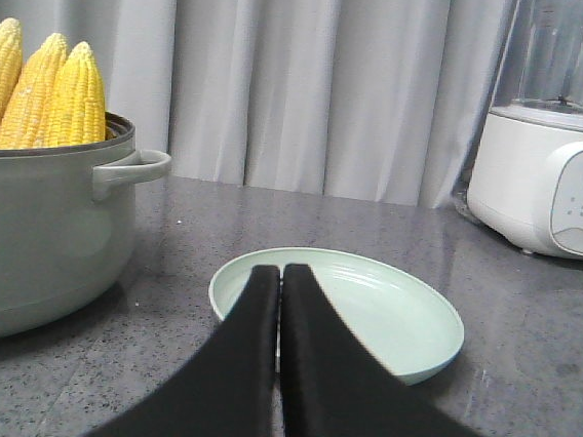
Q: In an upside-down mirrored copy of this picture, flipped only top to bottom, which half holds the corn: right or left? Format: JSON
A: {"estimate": "left"}
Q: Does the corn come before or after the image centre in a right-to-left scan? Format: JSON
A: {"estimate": "after"}
